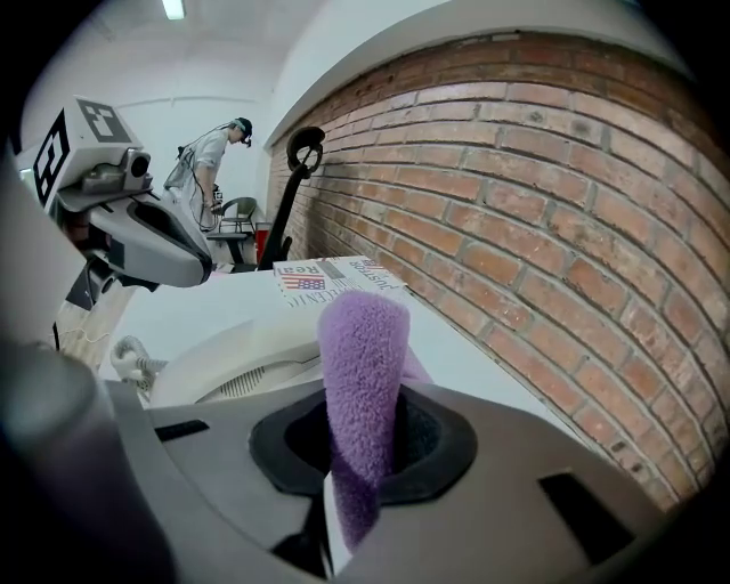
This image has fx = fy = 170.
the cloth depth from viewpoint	2.6 in
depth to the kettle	no kettle in view
